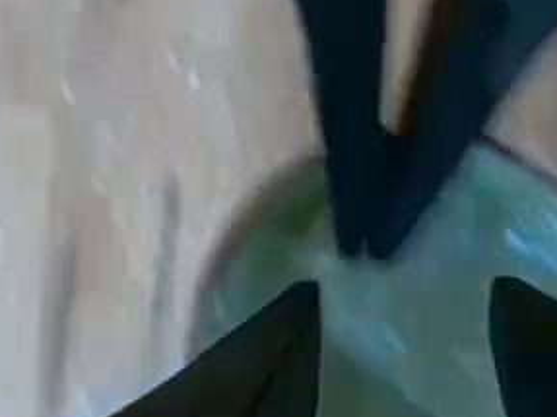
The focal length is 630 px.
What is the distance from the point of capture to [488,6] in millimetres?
82

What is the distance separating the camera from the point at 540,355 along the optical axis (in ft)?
0.263

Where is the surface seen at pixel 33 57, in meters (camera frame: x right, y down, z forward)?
(-0.082, -0.051, 0.224)

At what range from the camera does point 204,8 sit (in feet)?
0.733

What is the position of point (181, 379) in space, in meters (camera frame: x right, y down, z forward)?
(-0.010, 0.019, 0.070)

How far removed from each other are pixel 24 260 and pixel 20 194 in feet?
0.073

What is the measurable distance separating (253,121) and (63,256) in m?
0.079

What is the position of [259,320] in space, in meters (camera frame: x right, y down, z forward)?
(-0.002, 0.015, 0.087)

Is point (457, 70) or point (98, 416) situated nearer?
point (457, 70)

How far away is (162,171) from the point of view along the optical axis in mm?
222

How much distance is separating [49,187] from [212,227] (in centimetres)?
5.6

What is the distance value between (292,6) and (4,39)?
0.320 feet

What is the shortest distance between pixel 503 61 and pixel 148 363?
170 millimetres

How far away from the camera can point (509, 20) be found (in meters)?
0.082

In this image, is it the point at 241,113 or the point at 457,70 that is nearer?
the point at 457,70

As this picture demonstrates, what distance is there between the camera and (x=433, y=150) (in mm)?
96

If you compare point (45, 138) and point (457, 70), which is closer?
point (457, 70)

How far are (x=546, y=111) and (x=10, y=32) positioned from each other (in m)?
0.189

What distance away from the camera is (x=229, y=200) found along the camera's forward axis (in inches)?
8.70

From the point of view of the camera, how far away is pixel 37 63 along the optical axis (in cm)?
22.4

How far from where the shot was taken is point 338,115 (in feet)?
0.311
